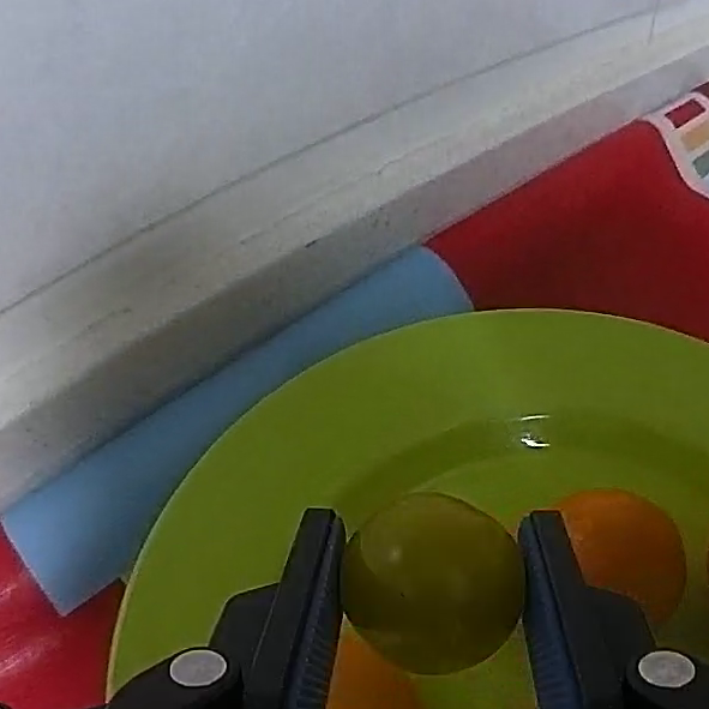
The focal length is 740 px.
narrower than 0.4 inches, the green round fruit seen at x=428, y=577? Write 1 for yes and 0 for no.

0

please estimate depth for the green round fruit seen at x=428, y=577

approximately 3.9 inches

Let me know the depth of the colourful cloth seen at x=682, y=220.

approximately 10.7 inches

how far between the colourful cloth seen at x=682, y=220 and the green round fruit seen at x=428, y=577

approximately 8.4 inches

